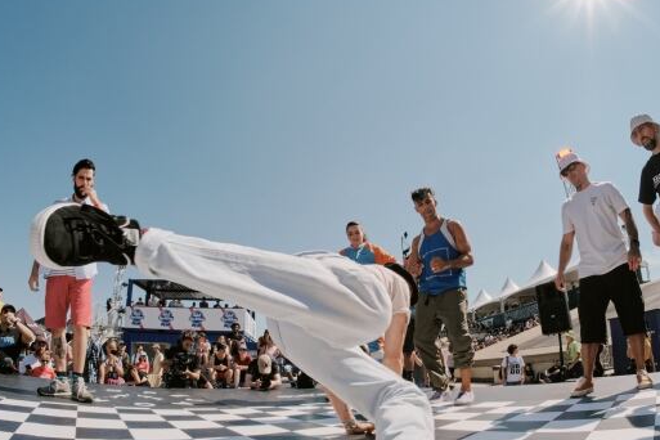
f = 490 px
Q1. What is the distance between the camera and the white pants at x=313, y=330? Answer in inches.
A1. 51.0

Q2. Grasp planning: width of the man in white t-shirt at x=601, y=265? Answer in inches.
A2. 19.4

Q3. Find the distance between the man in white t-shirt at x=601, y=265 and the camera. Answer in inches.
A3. 111.1

